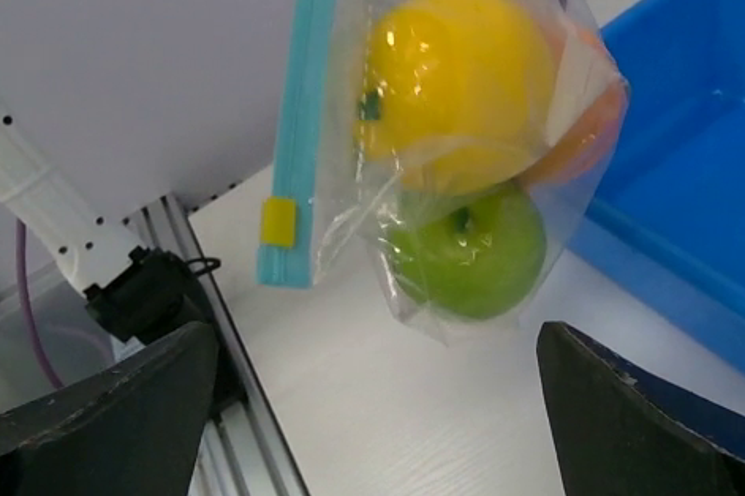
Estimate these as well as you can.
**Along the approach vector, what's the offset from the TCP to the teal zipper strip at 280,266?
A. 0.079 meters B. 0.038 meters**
B

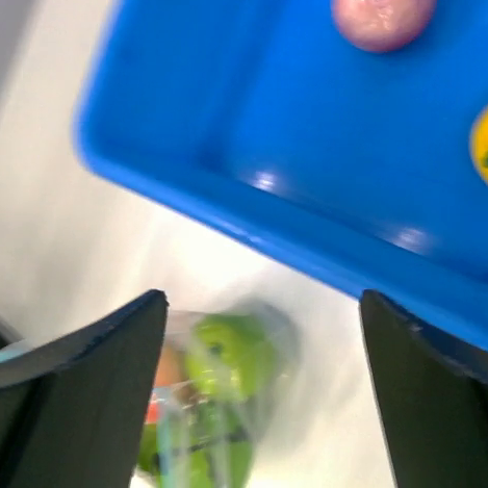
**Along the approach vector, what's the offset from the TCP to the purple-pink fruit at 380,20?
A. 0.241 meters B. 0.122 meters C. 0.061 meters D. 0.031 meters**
A

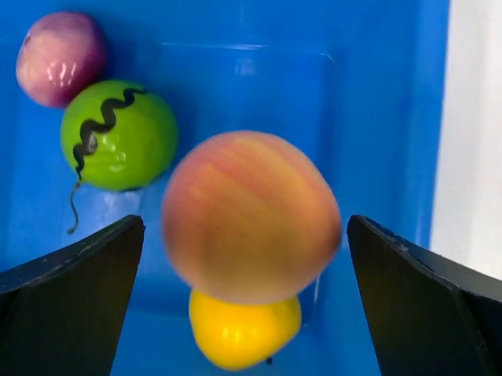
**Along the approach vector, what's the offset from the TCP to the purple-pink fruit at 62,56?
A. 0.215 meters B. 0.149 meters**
B

